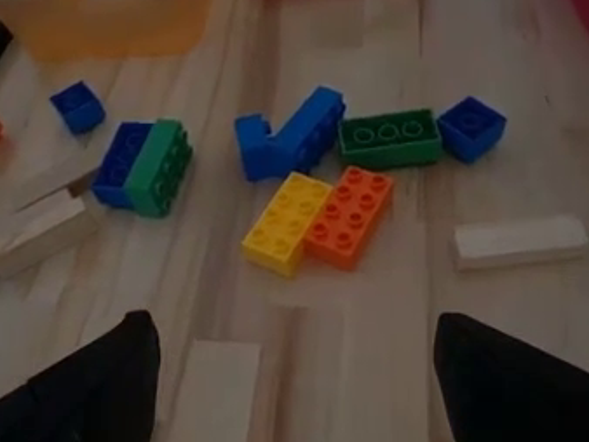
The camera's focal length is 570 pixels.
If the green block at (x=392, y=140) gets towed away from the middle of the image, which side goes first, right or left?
right
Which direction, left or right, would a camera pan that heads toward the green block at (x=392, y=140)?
right
